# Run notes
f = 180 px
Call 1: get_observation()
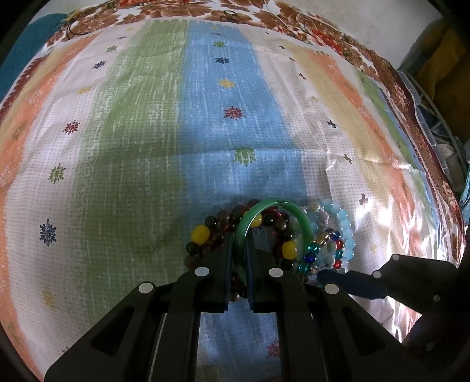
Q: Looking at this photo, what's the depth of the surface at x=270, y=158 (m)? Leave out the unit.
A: 0.166
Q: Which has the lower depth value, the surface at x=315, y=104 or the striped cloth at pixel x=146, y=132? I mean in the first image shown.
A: striped cloth at pixel x=146, y=132
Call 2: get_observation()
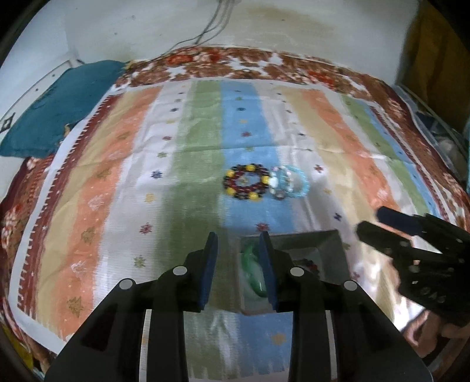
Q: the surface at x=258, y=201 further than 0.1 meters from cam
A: yes
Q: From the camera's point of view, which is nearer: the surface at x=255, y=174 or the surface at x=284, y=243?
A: surface at x=284, y=243
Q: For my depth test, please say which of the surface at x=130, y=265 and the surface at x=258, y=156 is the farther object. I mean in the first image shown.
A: surface at x=258, y=156
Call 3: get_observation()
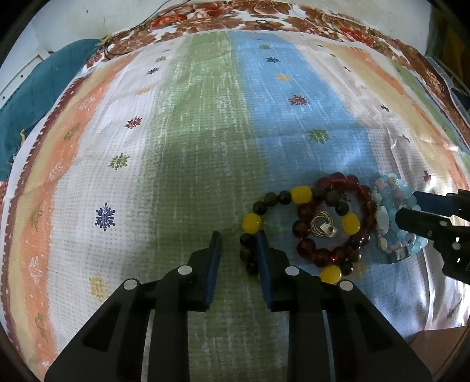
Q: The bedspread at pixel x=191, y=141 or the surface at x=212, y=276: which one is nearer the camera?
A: surface at x=212, y=276
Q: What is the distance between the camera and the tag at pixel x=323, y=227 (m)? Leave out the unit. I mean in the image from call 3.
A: 0.114
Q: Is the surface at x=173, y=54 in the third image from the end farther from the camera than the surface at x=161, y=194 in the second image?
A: no
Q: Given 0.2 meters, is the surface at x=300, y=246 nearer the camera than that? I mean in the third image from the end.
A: yes
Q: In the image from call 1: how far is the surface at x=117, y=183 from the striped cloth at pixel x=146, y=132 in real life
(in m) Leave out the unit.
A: 0.055
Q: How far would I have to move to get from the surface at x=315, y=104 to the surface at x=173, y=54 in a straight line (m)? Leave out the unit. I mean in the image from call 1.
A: 0.223
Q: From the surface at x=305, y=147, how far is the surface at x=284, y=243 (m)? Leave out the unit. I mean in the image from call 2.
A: 0.254
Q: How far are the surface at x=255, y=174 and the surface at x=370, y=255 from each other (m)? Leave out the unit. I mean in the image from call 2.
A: 0.272
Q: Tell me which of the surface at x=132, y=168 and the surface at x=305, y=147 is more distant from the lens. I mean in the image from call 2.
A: surface at x=305, y=147
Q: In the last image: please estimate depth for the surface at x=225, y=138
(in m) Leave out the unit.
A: 0.150
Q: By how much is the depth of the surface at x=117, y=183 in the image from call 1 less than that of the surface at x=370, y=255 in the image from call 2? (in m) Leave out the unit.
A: 0.126
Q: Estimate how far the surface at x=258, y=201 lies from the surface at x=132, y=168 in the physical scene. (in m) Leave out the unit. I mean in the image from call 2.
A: 0.263
